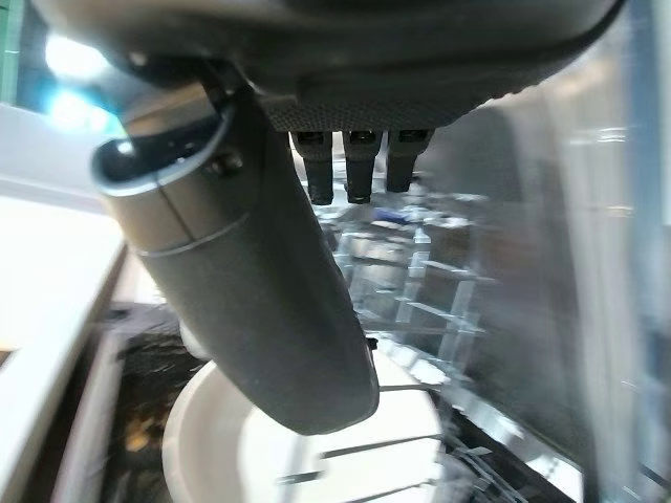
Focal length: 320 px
Question: Which is at less depth: the surface at column 546, row 56 or the surface at column 300, row 362?
Answer: the surface at column 546, row 56

Question: What's the depth of the surface at column 348, row 103 in this frame (inches)?
Answer: 2.4 inches

Question: Is the surface at column 298, row 106 less than 1.6 inches out from the lens? (yes/no)
Answer: no

Question: the depth at the surface at column 241, row 296 (inches)?
Answer: 2.4 inches

Question: i need the depth for the surface at column 349, row 101
Give it in inches.
Answer: 2.4 inches

Question: please estimate depth for the surface at column 184, row 305
Give it in inches.
Answer: 2.5 inches

